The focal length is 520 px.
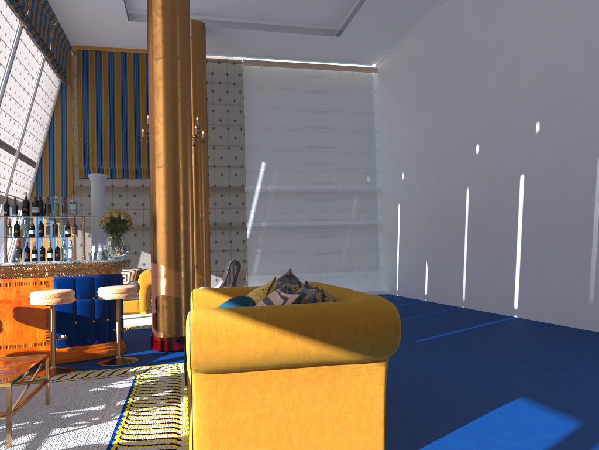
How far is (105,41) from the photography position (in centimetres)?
1141

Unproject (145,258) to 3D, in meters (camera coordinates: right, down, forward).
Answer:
(-3.77, 0.63, 11.88)

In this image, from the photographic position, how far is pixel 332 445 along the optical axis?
8.23 feet

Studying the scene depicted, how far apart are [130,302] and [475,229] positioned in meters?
6.43

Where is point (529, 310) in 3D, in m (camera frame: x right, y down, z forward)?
(3.22, 1.17, 7.65)

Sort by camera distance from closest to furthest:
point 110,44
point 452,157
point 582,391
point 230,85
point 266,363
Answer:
1. point 266,363
2. point 582,391
3. point 452,157
4. point 110,44
5. point 230,85

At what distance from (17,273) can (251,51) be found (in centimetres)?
852

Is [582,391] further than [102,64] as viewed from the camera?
No

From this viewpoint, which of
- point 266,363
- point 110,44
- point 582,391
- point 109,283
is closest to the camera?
point 266,363

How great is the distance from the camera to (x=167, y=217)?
19.4ft

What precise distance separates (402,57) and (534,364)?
8741 millimetres

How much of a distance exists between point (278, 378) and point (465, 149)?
7.74m

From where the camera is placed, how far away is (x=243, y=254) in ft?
40.8

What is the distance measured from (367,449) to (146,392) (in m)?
2.24

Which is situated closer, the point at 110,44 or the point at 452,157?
the point at 452,157

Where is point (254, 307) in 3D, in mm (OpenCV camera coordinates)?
(-260, 357, 2417)

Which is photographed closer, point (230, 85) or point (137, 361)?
point (137, 361)

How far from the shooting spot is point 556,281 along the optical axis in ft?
23.3

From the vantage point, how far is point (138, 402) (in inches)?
151

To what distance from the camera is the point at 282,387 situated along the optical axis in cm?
244

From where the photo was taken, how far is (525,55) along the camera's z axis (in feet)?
25.1

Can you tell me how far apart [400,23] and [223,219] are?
19.3 ft

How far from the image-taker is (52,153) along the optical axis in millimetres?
11487
